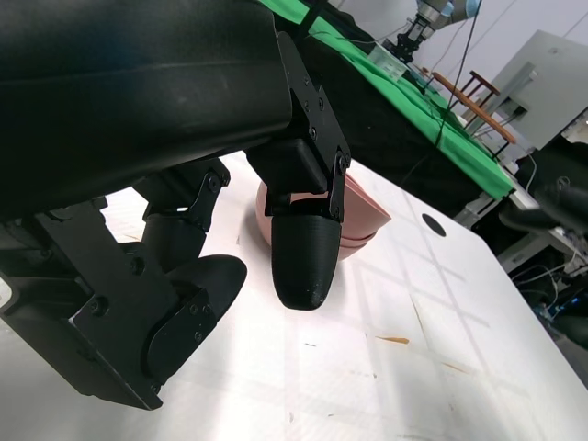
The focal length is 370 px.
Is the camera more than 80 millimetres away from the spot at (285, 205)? yes
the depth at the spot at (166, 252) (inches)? 5.1 inches or so.
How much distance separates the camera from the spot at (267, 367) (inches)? Estimated at 9.9 inches.
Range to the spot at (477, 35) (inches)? Its depth is about 76.4 inches.
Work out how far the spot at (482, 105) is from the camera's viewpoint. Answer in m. About 1.469 metres.
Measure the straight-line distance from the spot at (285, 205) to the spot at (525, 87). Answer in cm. Best guess: 200.1 centimetres.
